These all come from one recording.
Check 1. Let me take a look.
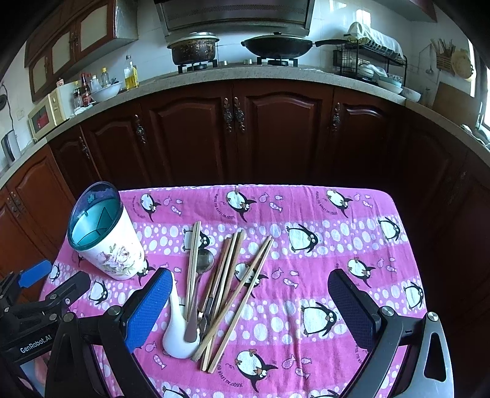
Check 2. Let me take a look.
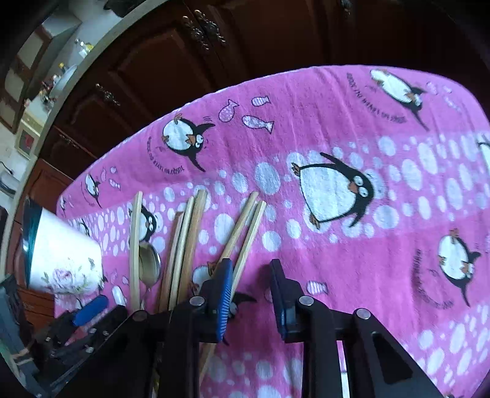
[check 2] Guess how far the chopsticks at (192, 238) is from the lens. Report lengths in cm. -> Approx. 14.9 cm.
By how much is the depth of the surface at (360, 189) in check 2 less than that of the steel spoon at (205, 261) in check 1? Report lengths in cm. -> 19.2 cm.
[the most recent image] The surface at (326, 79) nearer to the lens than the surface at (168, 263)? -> Yes.
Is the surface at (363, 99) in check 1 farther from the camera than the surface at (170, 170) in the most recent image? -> Yes.
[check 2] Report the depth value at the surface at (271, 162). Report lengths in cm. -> Approx. 13.5 cm.
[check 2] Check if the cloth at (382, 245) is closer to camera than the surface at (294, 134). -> Yes.
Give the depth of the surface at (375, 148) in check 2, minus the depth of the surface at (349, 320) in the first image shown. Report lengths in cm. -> 2.8 cm.
